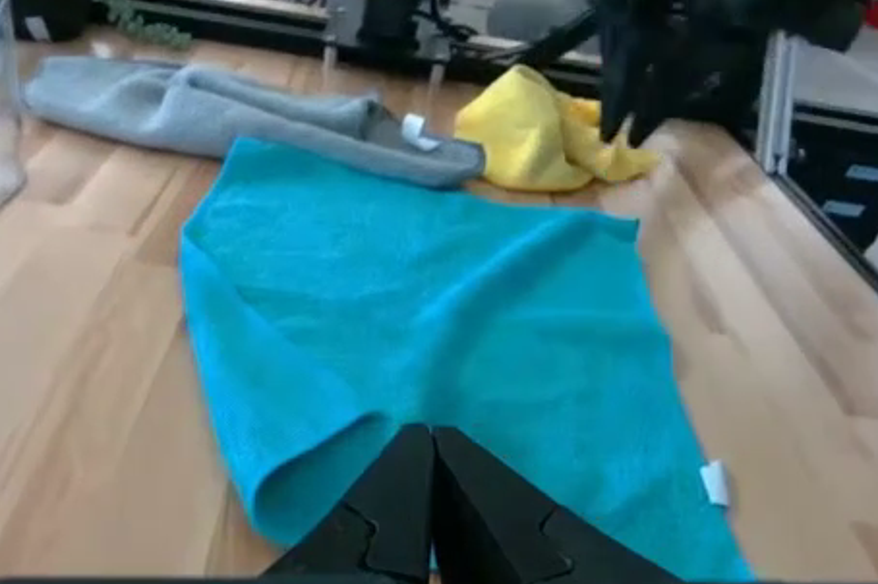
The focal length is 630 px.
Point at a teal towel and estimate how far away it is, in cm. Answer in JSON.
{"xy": [399, 304], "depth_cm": 34.6}
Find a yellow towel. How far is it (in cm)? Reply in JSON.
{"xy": [526, 120], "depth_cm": 48.0}
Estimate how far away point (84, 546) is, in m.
0.218
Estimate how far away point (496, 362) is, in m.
0.320
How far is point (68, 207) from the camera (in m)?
0.369
